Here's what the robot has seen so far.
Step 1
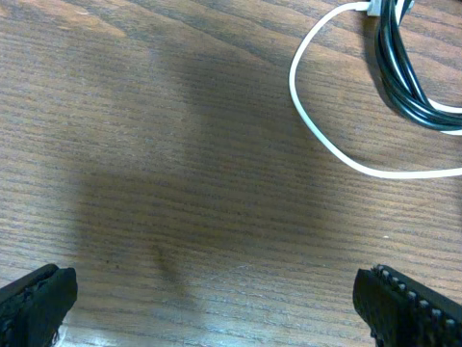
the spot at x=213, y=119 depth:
6.3 in
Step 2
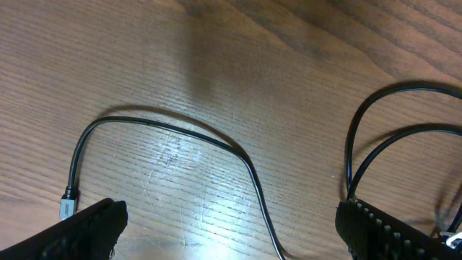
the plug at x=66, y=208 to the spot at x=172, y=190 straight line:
3.5 in
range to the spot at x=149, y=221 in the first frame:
5.8 in
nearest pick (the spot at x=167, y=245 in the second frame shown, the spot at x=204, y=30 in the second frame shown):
The spot at x=204, y=30 in the second frame shown
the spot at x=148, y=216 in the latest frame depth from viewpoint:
8.0 in
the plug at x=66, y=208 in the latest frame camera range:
7.6 in
